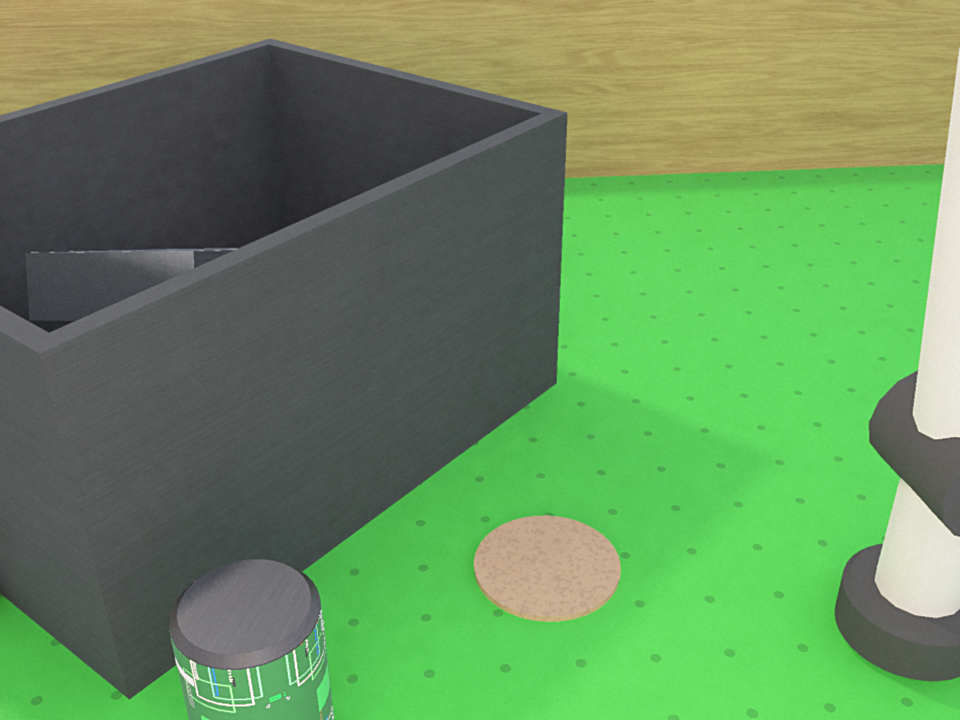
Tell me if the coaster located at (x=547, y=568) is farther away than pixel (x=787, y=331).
no

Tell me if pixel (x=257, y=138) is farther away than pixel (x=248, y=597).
yes

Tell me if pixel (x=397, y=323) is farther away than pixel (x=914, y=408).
yes

